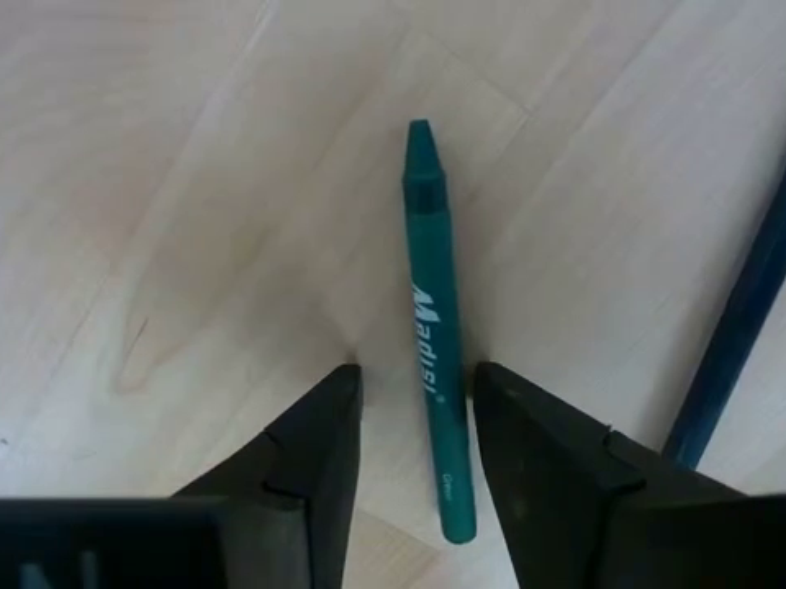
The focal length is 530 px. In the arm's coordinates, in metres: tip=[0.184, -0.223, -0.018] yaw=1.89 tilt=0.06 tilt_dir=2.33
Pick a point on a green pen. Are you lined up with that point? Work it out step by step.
Green pen: pixel (429, 236)
Where the gripper would land: (412, 392)
Offset right in the image ≈ 0.000 m
Offset up in the image ≈ 0.035 m
Image right, in the arm's axes = (cos(yaw), sin(yaw)) = (cos(1.89), sin(1.89)) = (-0.314, 0.949)
Image up, in the arm's axes = (-sin(yaw), cos(yaw)) = (-0.949, -0.314)
Move = offset right × image right + offset up × image up = 0.000 × (-0.314, 0.949) + 0.035 × (-0.949, -0.314) = (-0.033, -0.011) m
Goal = tip + move = (0.184, -0.223) + (-0.033, -0.011) = (0.151, -0.234) m
Distance to move = √((-0.033)² + (-0.011)²) = 0.035 m
Lined up (within 0.02 m)? 0.035 ≥ 0.02, so no
